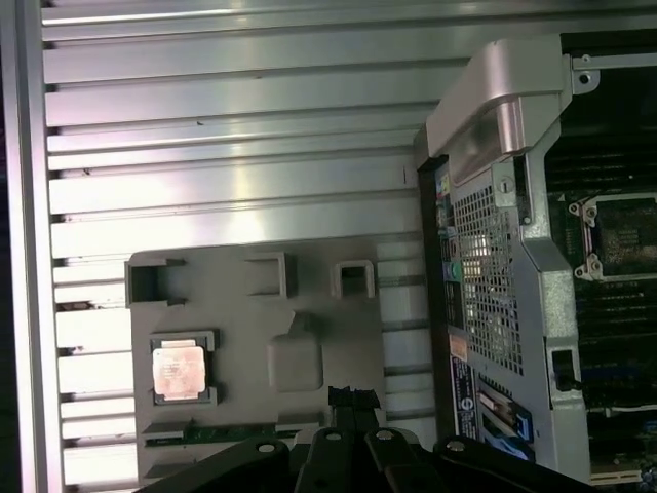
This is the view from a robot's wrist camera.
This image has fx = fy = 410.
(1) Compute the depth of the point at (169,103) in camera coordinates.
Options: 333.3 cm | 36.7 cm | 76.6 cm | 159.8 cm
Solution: 36.7 cm
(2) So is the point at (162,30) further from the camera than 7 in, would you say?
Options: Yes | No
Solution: Yes
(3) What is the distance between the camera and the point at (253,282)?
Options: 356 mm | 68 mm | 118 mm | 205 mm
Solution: 356 mm
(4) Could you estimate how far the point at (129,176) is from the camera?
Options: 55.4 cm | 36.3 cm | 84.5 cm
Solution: 36.3 cm
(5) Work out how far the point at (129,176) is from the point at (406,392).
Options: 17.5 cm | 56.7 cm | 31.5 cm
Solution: 31.5 cm
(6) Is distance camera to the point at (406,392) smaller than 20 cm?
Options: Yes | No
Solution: No
